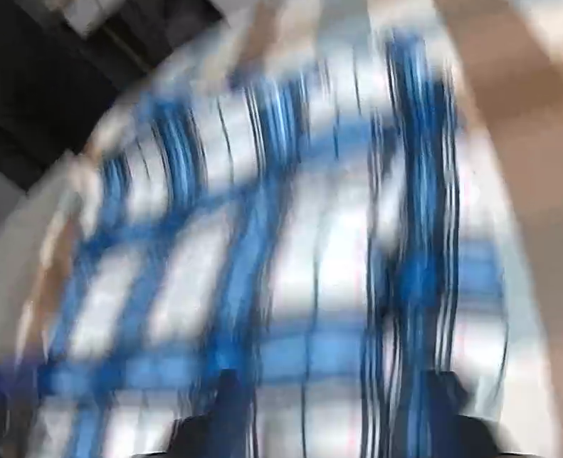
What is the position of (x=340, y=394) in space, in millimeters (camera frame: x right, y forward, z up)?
(25, 179, -71)

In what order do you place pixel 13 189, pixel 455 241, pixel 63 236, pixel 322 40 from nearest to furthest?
pixel 455 241 < pixel 322 40 < pixel 63 236 < pixel 13 189

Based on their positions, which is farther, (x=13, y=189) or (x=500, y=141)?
(x=13, y=189)

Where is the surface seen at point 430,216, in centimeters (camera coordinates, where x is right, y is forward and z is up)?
(7.4, 20.9, 0.7)

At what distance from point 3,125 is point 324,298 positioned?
2.674 m

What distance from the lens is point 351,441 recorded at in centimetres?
16.3

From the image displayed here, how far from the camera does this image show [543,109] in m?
0.206

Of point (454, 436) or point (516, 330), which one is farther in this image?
point (516, 330)

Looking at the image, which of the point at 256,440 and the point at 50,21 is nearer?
the point at 256,440

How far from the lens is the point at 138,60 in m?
2.003

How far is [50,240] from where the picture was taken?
524mm

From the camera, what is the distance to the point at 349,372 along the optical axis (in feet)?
0.600

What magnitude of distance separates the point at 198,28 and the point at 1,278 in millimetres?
1603

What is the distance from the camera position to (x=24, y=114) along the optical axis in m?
2.095

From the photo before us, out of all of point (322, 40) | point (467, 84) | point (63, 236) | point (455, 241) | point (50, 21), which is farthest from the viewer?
point (50, 21)

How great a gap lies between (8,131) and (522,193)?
2.753 meters

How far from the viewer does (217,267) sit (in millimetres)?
278

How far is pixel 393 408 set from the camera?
162 millimetres

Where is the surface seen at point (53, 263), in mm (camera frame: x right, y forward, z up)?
(-288, 494, -39)

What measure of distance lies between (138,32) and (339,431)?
216.6 cm

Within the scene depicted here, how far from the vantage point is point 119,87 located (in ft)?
6.359
